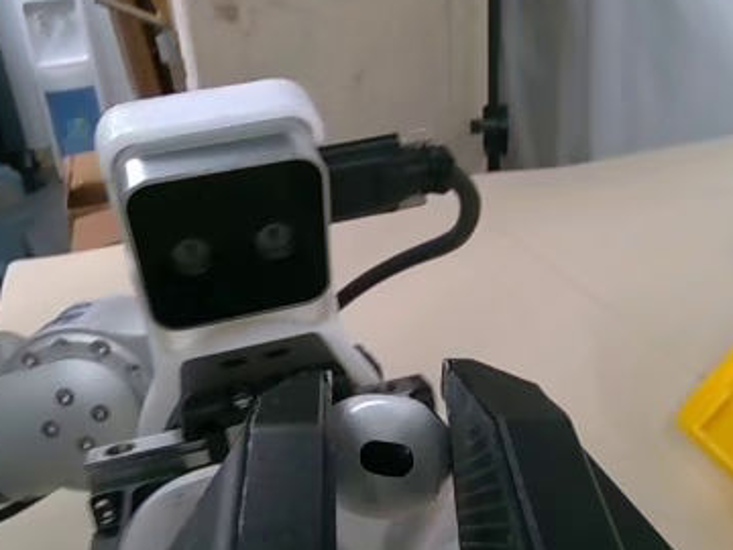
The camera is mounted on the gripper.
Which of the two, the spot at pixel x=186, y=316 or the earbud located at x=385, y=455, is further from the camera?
It's the spot at pixel x=186, y=316.
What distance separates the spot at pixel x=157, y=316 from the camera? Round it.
Around 6 inches.
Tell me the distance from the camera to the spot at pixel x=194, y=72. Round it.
Roughly 38 inches from the viewpoint.
